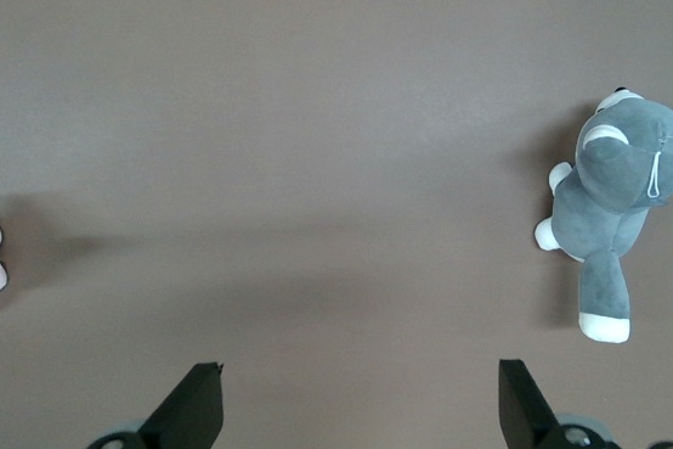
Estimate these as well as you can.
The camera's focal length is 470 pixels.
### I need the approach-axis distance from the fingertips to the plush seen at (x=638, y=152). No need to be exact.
approx. 29cm

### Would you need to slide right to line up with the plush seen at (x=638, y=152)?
yes

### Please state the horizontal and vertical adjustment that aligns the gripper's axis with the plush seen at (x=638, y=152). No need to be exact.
25cm to the right / 7cm up

